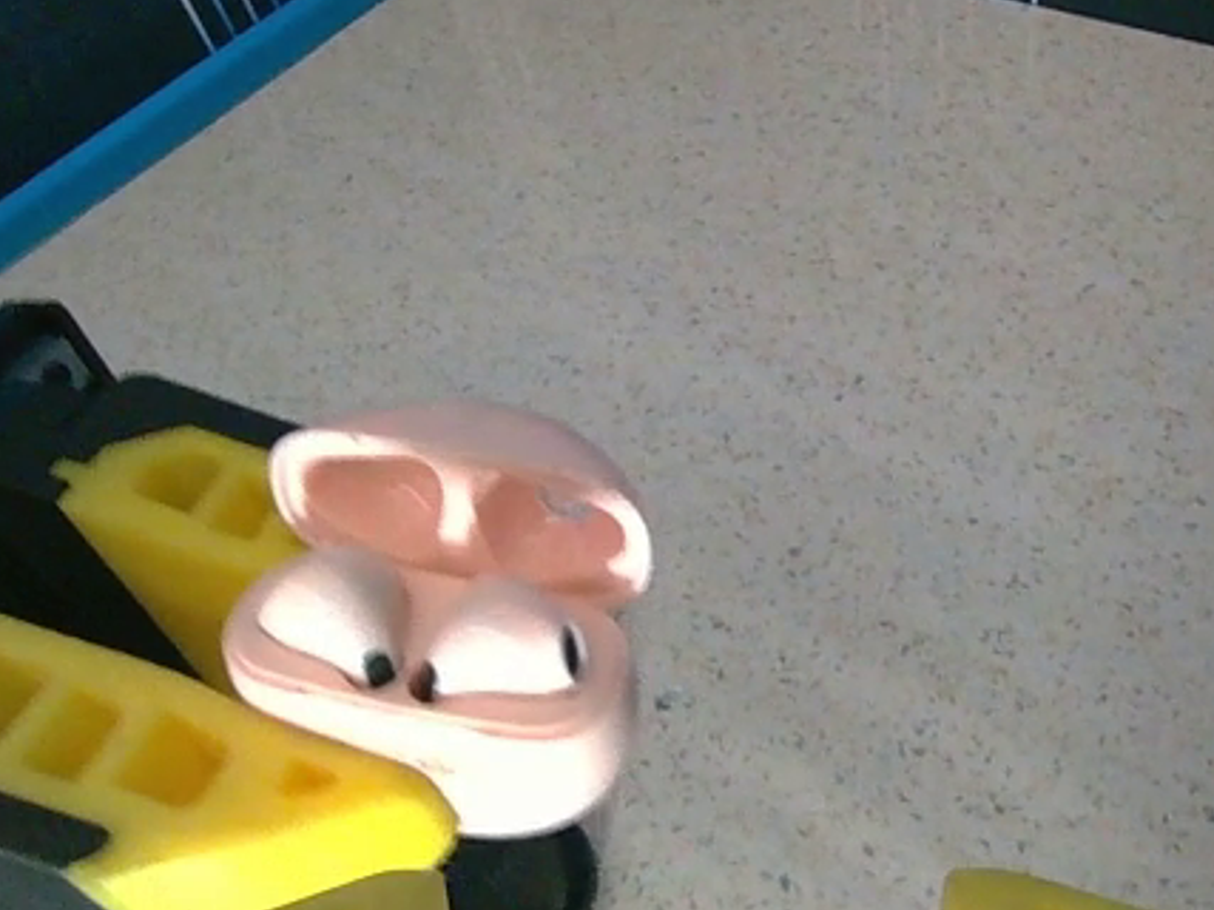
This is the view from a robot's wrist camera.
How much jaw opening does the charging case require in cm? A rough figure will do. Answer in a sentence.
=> I'd estimate 4 centimeters.
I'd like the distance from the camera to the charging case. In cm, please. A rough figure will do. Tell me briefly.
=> Roughly 13 centimeters from the viewpoint.
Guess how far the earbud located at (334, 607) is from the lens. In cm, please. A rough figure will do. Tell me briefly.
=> 12 centimeters or so.
